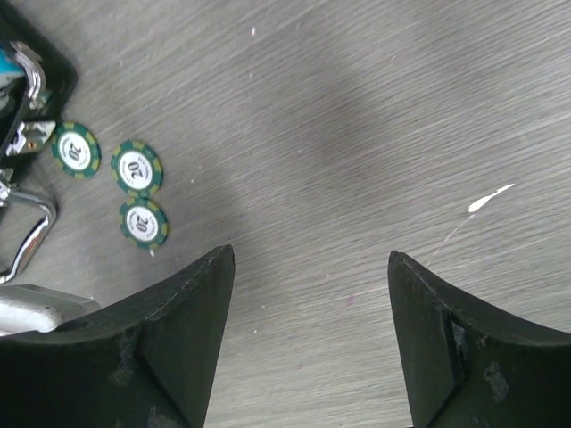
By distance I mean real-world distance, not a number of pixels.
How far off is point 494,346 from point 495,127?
0.175 m

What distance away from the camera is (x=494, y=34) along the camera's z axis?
7.34 inches

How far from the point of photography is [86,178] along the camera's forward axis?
0.294 metres

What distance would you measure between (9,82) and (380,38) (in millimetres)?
223

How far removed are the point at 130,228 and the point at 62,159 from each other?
70mm

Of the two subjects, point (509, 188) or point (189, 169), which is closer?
point (509, 188)

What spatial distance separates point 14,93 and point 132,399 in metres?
0.241

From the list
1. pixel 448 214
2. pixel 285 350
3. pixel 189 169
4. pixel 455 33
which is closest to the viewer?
pixel 455 33

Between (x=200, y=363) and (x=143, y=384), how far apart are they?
0.121ft

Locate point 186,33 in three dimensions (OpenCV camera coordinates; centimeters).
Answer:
(-5.9, -10.9, 23.6)

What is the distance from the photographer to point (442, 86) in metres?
0.201

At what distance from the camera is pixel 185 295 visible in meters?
0.099

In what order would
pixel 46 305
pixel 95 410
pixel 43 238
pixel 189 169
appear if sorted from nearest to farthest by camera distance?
pixel 95 410, pixel 46 305, pixel 189 169, pixel 43 238

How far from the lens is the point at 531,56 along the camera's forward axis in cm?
18.4

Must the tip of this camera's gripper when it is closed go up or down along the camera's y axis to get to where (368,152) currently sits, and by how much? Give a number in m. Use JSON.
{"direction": "up", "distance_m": 0.054}

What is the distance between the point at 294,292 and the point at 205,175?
0.331 feet

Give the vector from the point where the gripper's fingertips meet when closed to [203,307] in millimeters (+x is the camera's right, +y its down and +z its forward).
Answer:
(-33, 10, -35)

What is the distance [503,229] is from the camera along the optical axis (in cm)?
21.4

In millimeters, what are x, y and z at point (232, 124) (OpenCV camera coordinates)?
(-33, -56, 246)

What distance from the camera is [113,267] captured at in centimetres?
31.4

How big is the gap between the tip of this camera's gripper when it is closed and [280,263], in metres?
0.119

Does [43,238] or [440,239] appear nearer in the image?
[440,239]

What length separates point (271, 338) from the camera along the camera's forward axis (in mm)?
289

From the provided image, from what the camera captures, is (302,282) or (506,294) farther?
(302,282)

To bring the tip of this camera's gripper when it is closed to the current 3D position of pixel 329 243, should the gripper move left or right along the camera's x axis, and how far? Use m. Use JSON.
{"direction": "right", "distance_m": 0.020}

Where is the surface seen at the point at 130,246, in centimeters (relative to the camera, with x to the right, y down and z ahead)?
(-11.7, 2.5, 30.2)

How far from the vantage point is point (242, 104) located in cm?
24.0
